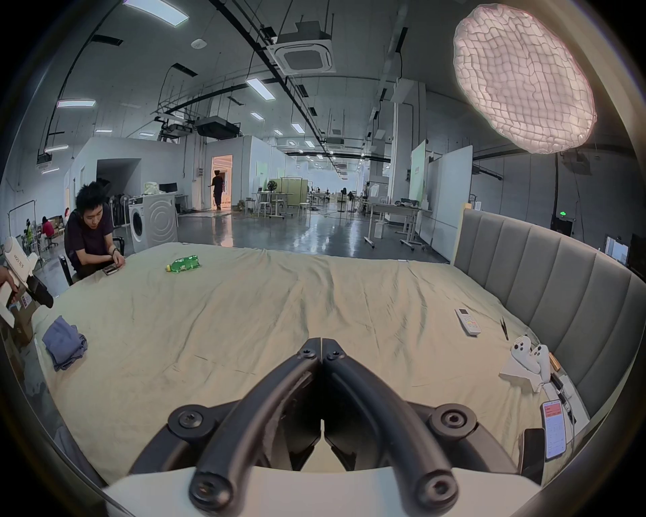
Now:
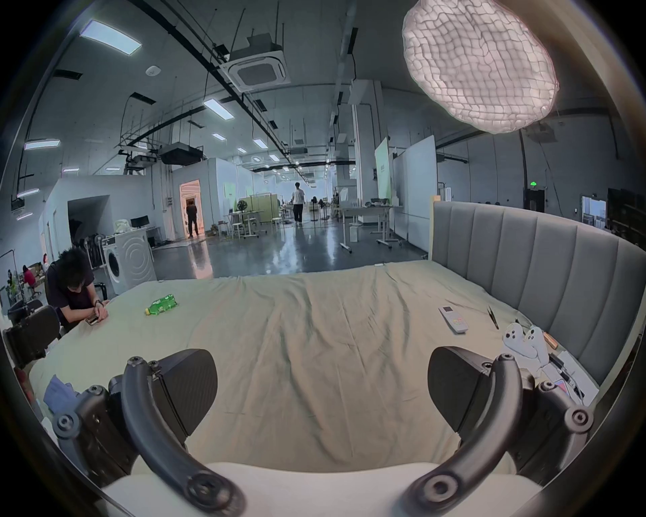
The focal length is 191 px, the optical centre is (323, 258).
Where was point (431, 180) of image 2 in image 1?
[464, 190]
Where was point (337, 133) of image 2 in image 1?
[375, 129]
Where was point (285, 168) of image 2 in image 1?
[319, 155]
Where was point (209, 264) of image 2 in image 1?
[231, 237]
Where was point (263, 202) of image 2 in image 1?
[293, 186]
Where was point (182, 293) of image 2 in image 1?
[206, 256]
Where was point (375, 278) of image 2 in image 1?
[397, 271]
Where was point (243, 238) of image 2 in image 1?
[268, 217]
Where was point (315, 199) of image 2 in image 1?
[345, 190]
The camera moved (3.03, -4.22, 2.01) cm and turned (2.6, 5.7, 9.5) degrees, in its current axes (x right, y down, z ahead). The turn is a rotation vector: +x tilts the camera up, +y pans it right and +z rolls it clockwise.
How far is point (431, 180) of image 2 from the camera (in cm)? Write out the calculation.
Match in image 1: (464, 190)
Lens distortion: too large to triangulate
Depth by eye ≈ 231.5 cm
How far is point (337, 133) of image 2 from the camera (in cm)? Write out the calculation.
Match in image 1: (375, 129)
Lens distortion: too large to triangulate
Depth by eye ≈ 631.3 cm
